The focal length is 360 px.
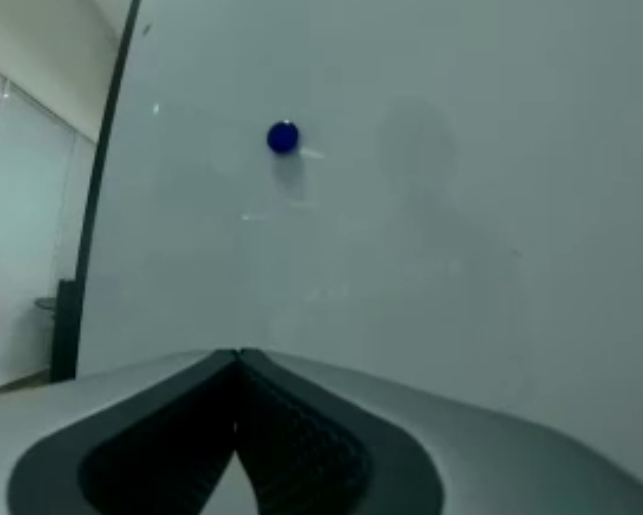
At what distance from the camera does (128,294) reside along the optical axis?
356 mm

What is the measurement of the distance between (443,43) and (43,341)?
336.7cm

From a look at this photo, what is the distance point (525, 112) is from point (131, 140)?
0.41m

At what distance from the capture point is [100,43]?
2618 mm

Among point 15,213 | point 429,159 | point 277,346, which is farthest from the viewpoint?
point 15,213

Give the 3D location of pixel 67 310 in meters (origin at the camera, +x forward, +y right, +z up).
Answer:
(0.380, -0.309, -0.081)

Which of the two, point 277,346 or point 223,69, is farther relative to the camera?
point 223,69

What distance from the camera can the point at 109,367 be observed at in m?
0.36

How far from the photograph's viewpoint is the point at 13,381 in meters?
2.12

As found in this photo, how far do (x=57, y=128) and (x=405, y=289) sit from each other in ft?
10.86

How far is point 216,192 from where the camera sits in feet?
1.08

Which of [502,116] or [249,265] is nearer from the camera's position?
[502,116]

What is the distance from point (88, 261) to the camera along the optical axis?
0.38 meters

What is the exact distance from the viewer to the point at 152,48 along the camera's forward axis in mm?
377

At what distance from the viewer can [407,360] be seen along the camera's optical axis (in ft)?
0.89

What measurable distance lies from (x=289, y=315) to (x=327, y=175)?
120mm

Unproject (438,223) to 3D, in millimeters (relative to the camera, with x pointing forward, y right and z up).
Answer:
(268, 87, 23)

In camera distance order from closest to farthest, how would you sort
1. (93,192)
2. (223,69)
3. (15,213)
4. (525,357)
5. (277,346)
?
(525,357) → (277,346) → (223,69) → (93,192) → (15,213)

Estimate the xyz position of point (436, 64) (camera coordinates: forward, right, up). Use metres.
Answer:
(0.270, 0.102, 0.154)

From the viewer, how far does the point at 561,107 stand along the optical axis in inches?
9.47

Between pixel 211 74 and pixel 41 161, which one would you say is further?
pixel 41 161

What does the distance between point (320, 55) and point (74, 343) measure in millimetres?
435

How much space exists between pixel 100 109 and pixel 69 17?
1.00 meters
